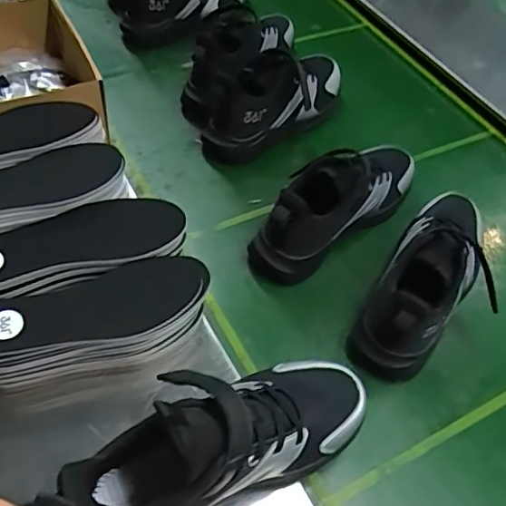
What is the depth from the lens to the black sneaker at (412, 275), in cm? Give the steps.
Edges: (474, 205), (373, 376)
Actual size across the view ≈ 21.7 cm
Size in pixels = √((474 - 373)² + (376 - 205)²) = 199 px
Focal length ≈ 520 px
Depth = focal length × actual size / size in pixels = 520 × 21.7 / 199 = 56.7 cm
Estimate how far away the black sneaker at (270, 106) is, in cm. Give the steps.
Edges: (200, 139), (335, 60)
Actual size across the view ≈ 22.4 cm
Size in pixels = √((335 - 200)² + (139 - 60)²) = 156 px
Depth = focal length × actual size / size in pixels = 520 × 22.4 / 156 = 74.7 cm
